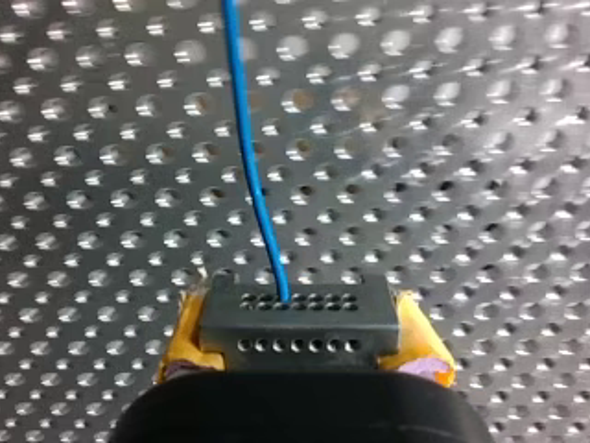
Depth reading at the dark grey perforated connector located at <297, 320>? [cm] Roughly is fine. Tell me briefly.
Approximately 11 cm.
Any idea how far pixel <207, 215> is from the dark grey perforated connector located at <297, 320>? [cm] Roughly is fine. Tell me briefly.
About 14 cm.
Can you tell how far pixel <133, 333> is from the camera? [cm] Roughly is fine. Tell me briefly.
That's 28 cm.
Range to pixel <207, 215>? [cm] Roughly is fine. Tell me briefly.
It's about 25 cm away.
